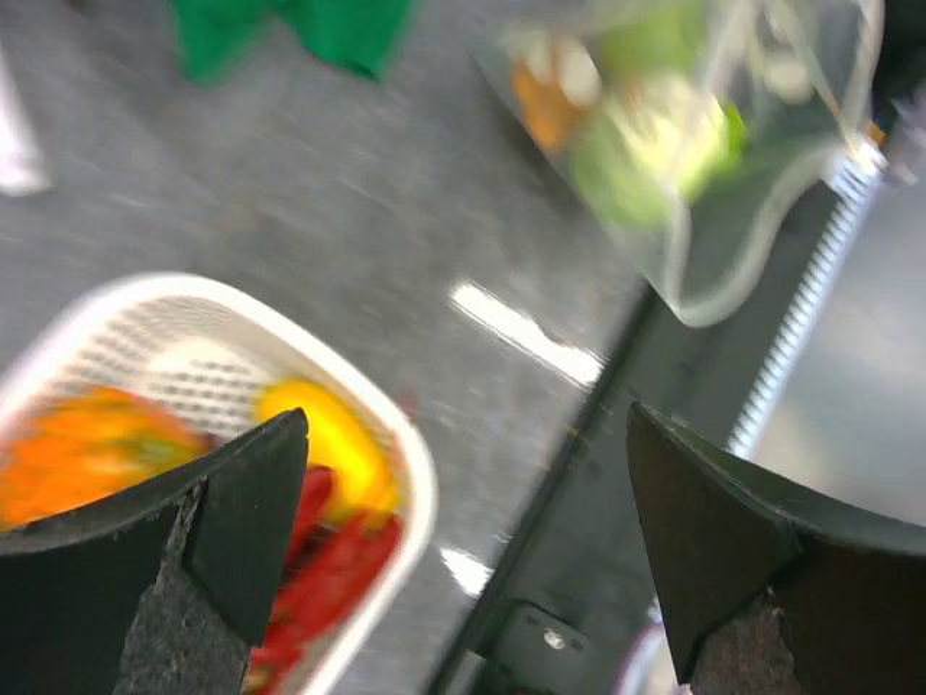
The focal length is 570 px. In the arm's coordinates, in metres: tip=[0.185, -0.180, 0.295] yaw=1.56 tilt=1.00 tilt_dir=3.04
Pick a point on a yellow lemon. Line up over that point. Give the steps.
Yellow lemon: at (342, 445)
Where the gripper would land: (416, 418)
Error right in the image ≈ -0.050 m
Error up in the image ≈ -0.017 m
Image right, in the arm's axes = (cos(yaw), sin(yaw)) = (cos(1.56), sin(1.56)) = (0.011, 1.000)
Image up, in the arm's axes = (-sin(yaw), cos(yaw)) = (-1.000, 0.011)
Move = error right * image right + error up * image up = -0.050 * (0.011, 1.000) + (-0.017) * (-1.000, 0.011) = (0.016, -0.050) m
Target = tip + move = (0.185, -0.180) + (0.016, -0.050) = (0.201, -0.230) m
Distance to move = sqrt(0.016^2 + (-0.050)^2) = 0.052 m
Lined up already (within 0.02 m)? 0.052 >= 0.02, so no
